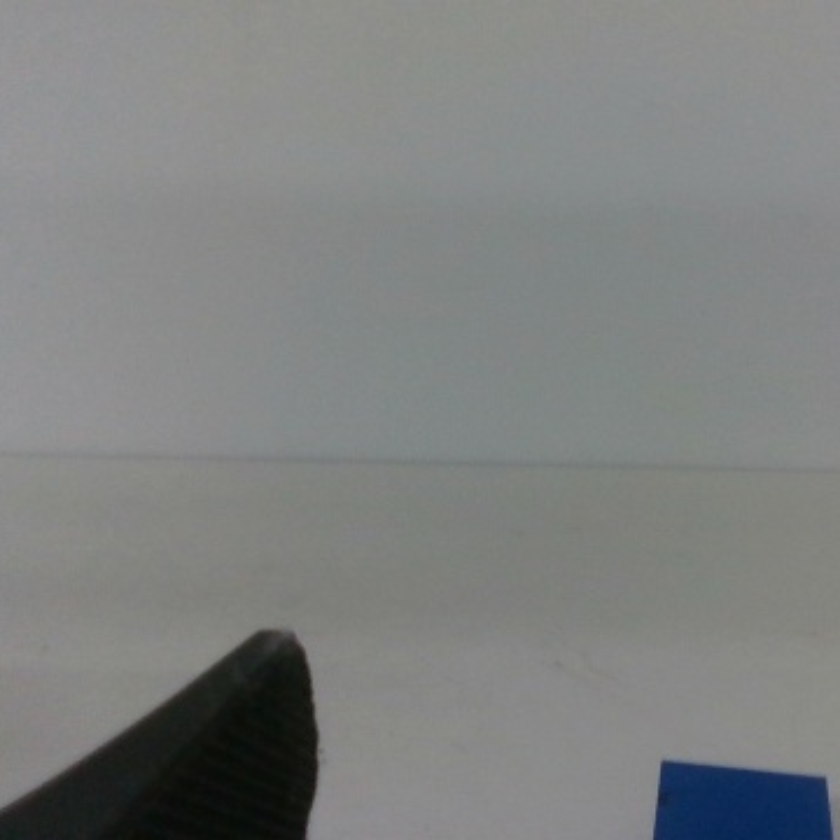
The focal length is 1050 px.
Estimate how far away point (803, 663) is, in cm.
46.4
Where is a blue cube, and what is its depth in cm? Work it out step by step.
Position in the image: (745, 801)
Endpoints: (659, 800), (827, 800)
Size in the image = 827 - 659 = 168 px
Physical size: about 5.2 cm
Depth = focal length * physical size / size in the image = 1050 * 5.2 / 168 = 32.5 cm
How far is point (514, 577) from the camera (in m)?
0.536
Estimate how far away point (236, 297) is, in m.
0.642
